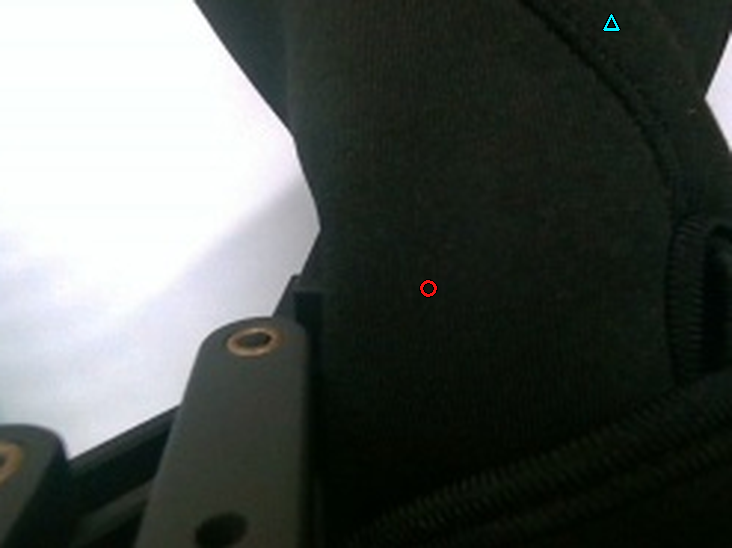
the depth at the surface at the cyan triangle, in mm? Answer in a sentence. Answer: That's 73 mm.
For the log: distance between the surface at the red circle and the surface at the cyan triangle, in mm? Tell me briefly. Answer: Around 39 mm, point to point.
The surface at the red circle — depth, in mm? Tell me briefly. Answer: Estimated at 72 mm.
